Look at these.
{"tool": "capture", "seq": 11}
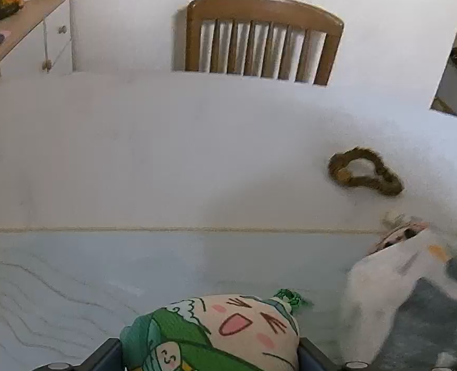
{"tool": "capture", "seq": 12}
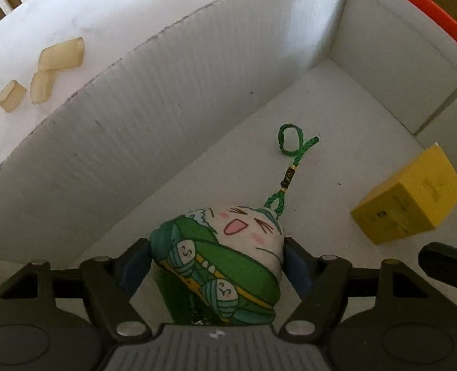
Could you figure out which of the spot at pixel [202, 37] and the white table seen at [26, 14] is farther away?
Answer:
white table seen at [26, 14]
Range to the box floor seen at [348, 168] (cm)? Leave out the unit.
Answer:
19.8
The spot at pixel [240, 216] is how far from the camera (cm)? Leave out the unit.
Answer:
13.7
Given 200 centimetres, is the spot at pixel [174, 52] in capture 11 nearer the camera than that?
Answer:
Yes.
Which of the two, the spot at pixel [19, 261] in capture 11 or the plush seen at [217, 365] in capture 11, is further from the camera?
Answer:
spot at pixel [19, 261] in capture 11
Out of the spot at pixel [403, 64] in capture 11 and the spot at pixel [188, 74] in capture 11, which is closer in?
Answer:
spot at pixel [188, 74] in capture 11
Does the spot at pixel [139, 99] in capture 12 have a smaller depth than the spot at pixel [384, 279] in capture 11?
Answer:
Yes.
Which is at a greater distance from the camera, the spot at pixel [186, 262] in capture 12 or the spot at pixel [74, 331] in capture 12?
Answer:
spot at pixel [186, 262] in capture 12
